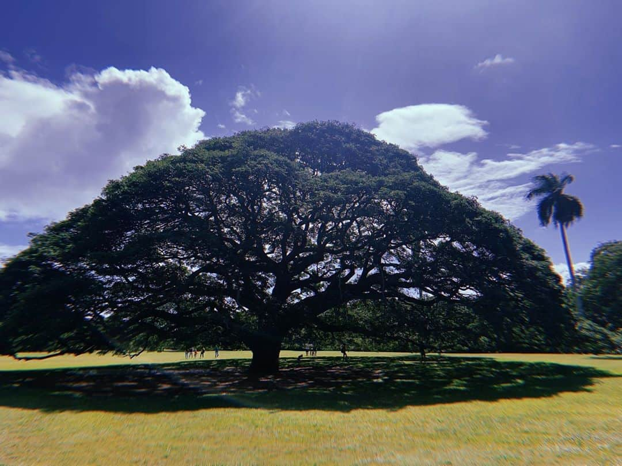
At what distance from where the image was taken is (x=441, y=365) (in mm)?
24969

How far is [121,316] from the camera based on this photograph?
1633 centimetres

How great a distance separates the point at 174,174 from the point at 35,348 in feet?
33.9

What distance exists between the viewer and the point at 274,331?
18438 millimetres

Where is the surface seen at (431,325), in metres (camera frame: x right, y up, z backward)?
(6.29, -4.84, -17.27)

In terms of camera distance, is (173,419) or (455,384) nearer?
(173,419)

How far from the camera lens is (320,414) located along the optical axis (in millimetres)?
9570

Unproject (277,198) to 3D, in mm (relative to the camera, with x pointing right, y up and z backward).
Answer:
(-1729, 1789, -17203)

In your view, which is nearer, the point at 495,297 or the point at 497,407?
the point at 497,407

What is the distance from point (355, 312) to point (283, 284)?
20.6ft

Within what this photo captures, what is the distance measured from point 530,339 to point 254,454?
18.0 metres

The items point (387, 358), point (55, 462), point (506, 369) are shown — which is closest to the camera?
point (55, 462)

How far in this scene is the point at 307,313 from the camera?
18281 millimetres

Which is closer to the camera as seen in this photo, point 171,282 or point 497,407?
point 497,407

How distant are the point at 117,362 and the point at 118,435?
3086cm

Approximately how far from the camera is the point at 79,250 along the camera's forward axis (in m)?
16.1

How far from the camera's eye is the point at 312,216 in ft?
55.6

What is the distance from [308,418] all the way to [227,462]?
3637 millimetres

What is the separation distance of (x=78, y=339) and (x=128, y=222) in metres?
6.48

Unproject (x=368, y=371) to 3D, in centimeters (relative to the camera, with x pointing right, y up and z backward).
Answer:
(368, -889, -2114)

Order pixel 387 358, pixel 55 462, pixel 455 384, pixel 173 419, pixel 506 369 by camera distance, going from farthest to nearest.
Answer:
pixel 387 358, pixel 506 369, pixel 455 384, pixel 173 419, pixel 55 462

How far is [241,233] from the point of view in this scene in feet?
58.7

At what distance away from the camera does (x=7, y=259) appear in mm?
18328
